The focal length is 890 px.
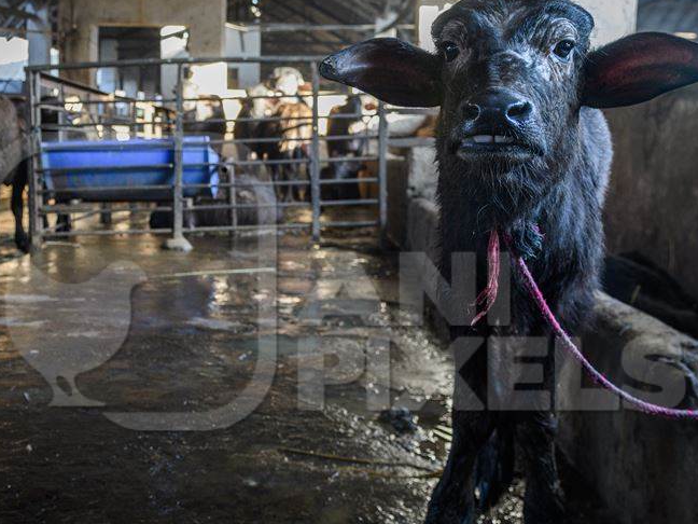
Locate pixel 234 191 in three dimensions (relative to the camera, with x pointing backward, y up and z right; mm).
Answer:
(-10535, 841, -1370)

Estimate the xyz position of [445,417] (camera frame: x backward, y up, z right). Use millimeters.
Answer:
(-4032, -707, 437)

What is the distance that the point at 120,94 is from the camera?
2294 cm

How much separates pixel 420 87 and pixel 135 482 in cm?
172

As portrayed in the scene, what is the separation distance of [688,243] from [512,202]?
2963mm

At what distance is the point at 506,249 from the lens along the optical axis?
8.49 feet

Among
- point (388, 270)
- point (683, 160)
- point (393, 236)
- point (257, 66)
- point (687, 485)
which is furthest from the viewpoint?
point (257, 66)

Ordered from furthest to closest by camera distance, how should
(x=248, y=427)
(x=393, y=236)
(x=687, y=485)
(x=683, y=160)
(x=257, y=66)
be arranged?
(x=257, y=66) > (x=393, y=236) > (x=683, y=160) > (x=248, y=427) > (x=687, y=485)

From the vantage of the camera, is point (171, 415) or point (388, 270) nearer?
point (171, 415)

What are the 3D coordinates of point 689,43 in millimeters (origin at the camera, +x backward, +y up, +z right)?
(-2587, 627, 980)

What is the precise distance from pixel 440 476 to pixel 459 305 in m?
0.90

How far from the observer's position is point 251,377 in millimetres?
4551

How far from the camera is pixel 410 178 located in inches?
345

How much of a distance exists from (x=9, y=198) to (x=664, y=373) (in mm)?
14104

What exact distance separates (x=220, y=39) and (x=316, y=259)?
33.0 feet

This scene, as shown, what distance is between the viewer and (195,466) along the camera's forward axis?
3.35 metres

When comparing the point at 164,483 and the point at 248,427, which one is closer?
the point at 164,483

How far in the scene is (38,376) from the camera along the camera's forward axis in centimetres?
443

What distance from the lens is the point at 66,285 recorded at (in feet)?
23.1

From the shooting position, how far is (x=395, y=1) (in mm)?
20481

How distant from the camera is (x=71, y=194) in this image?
9282mm

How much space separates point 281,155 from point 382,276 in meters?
6.98

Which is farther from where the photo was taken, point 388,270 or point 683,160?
point 388,270
